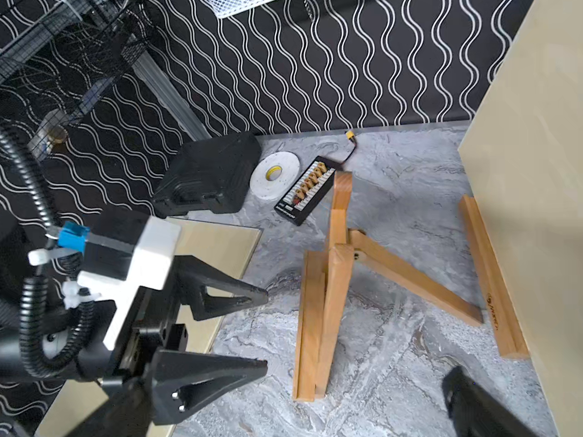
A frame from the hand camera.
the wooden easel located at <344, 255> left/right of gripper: right
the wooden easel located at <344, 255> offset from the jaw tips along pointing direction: 0.118 m
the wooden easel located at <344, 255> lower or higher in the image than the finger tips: higher
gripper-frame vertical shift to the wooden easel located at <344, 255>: 0.026 m down
